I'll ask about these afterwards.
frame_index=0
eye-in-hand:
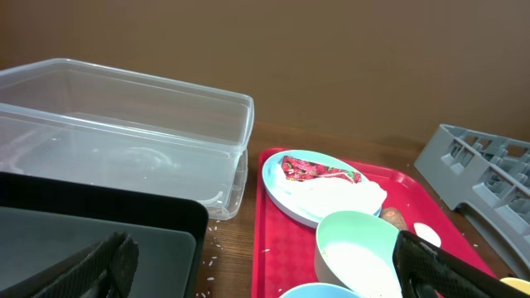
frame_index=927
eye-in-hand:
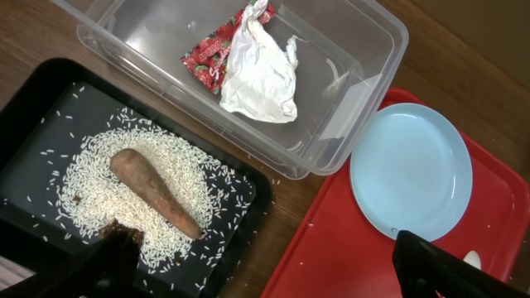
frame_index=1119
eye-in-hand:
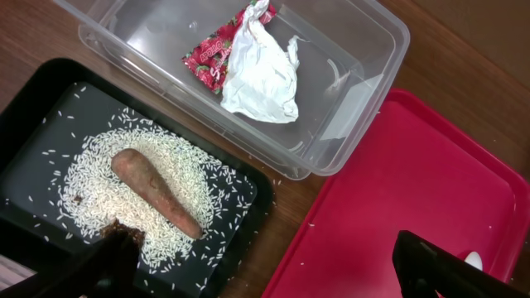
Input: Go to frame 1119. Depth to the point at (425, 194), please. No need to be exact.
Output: 37 cm
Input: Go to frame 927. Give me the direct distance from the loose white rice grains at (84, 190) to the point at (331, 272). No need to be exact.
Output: 31 cm
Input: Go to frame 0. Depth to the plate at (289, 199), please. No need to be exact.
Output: 38 cm
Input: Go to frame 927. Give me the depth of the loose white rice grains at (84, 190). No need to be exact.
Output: 29 cm
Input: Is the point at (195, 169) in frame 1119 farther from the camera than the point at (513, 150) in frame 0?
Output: no
